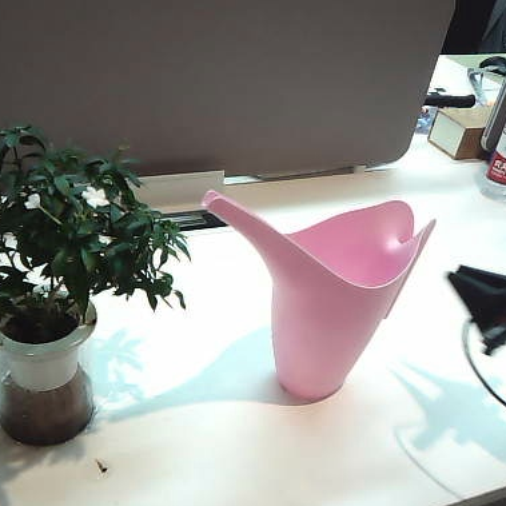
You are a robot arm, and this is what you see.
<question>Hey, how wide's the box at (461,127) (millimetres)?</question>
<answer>About 119 millimetres across.</answer>
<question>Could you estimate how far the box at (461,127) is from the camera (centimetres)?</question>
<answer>Its depth is about 133.5 centimetres.</answer>
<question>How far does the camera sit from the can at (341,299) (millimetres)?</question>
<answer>Its depth is about 596 millimetres.</answer>
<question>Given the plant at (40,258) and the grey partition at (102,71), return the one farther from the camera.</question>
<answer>The grey partition is further.</answer>
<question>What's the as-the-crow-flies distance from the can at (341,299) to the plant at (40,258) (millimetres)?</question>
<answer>roughly 290 millimetres</answer>
